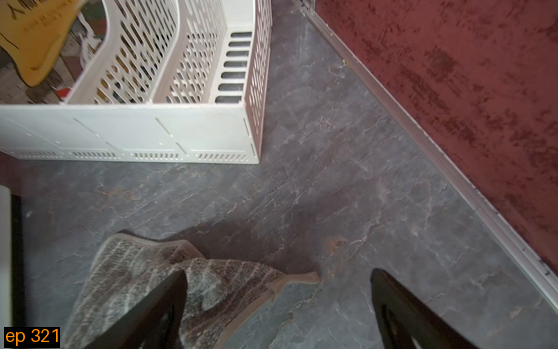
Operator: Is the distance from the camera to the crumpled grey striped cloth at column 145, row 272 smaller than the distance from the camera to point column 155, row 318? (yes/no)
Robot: no
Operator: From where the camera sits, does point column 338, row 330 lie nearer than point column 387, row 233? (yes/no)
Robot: yes
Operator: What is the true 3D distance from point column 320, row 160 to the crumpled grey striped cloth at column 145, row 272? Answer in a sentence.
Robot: That's roughly 194 millimetres.
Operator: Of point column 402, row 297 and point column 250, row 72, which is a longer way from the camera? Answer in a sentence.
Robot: Point column 250, row 72 is further away.
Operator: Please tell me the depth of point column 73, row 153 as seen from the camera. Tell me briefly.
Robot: Roughly 240 millimetres from the viewpoint.
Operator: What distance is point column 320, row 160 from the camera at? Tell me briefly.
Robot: Somewhere near 233 millimetres.
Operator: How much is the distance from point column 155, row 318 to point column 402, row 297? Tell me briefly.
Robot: Close to 93 millimetres.
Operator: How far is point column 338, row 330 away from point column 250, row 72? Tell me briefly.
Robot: Straight line: 225 millimetres.
